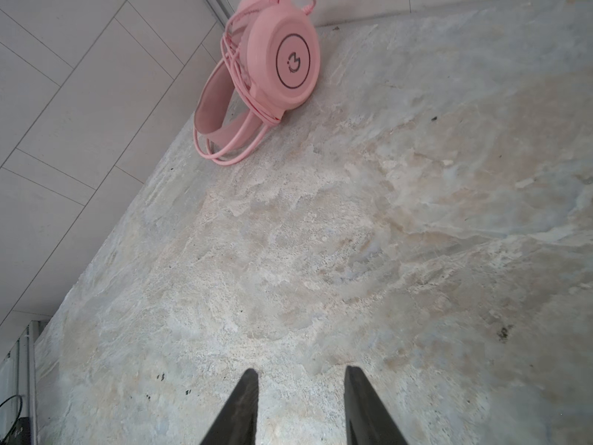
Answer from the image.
Q1. What's the range from the camera to point (248, 348), in cm? Round it.
A1. 23

Q2. What distance separates point (354, 161) from the camera, in cm? Round it.
A2. 26

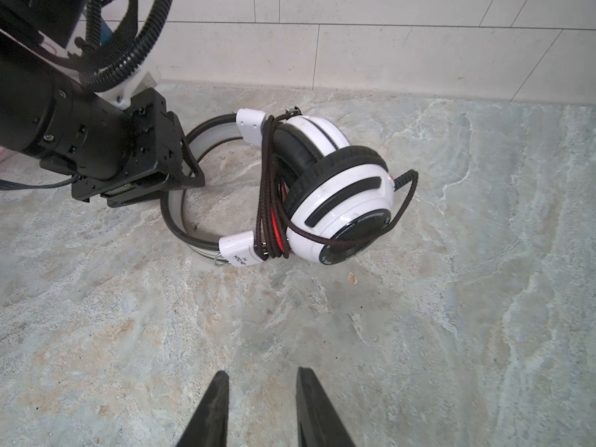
Q3. What's the range from the camera to point (87, 390), in cm? Round it.
A3. 18

Q4. What distance separates point (520, 182) from the camera, in cm? Round it.
A4. 34

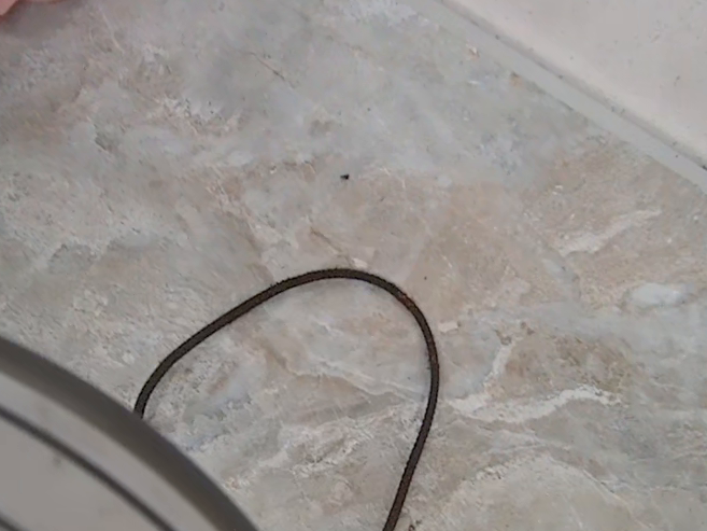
Q5. What's the range from the camera to point (654, 367), in cm? Round it.
A5. 38

Q6. What distance separates point (523, 208) from the camera, in cm? Round it.
A6. 41

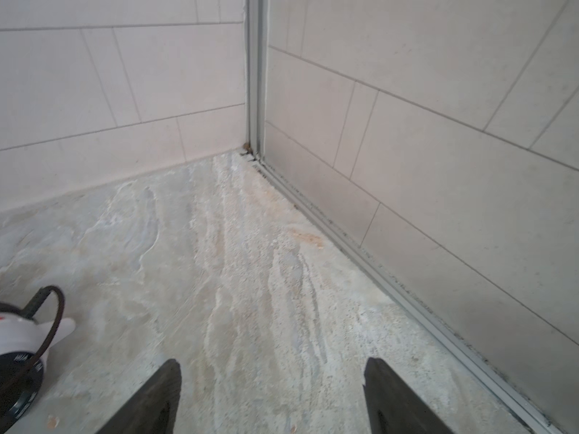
Q7. What's the range from the camera to point (393, 332), in cm? Round it.
A7. 27

Q8. What distance separates point (125, 229) from the camera, in cm? Round it.
A8. 33

